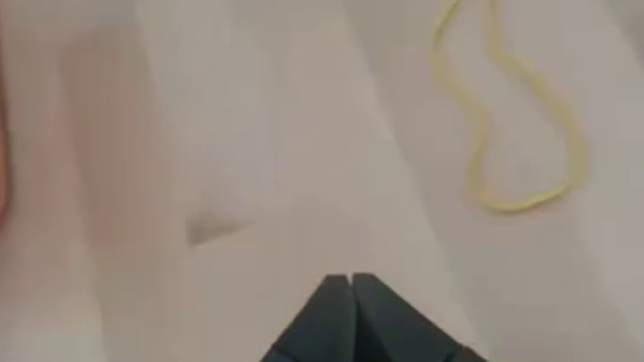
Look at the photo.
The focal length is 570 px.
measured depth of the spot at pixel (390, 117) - 24 cm
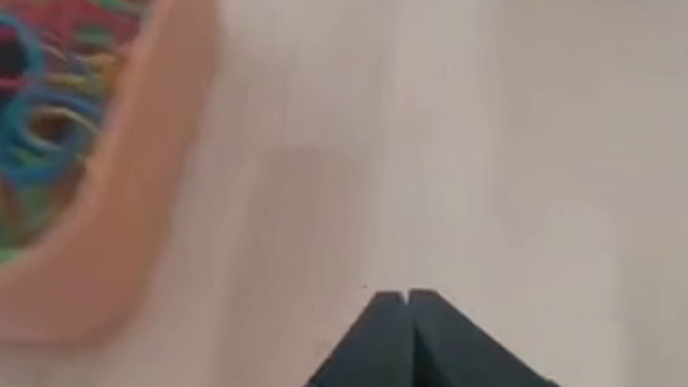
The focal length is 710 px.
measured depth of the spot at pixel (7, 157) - 26 cm
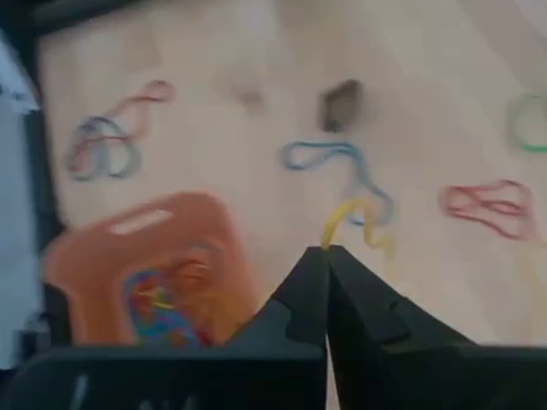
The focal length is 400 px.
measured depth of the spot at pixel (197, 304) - 34 cm
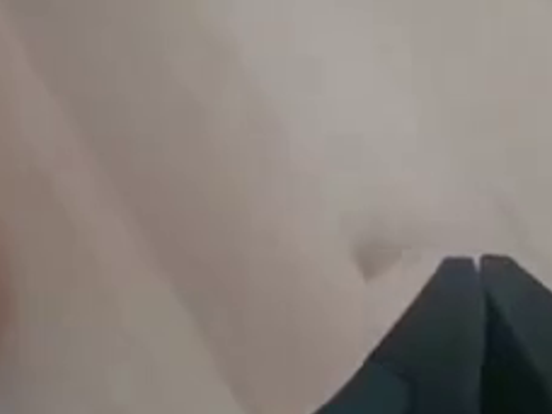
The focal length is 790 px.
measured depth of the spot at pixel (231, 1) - 23 cm
